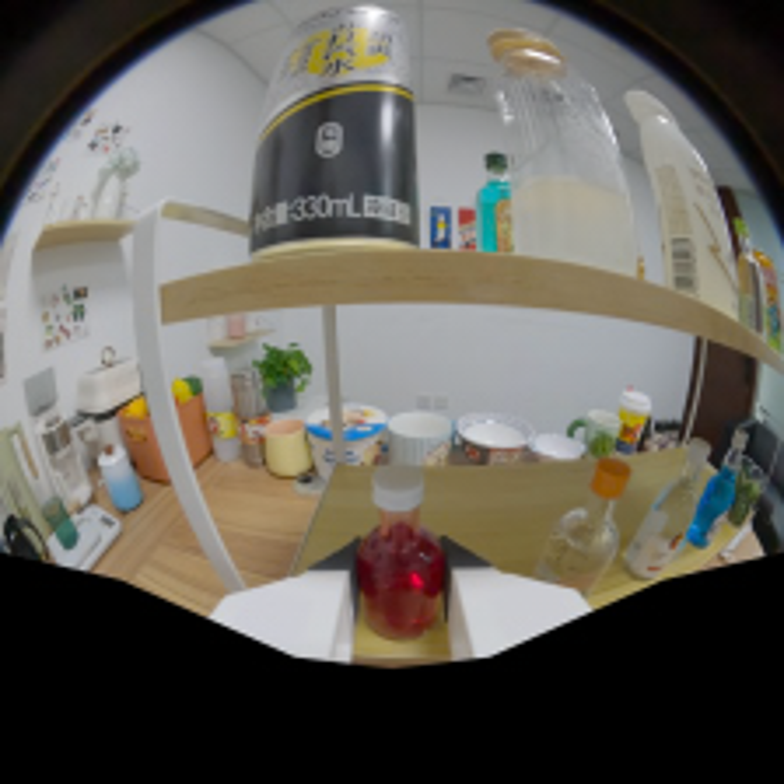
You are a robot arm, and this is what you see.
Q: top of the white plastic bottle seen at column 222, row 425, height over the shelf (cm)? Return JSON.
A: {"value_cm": 3.8}
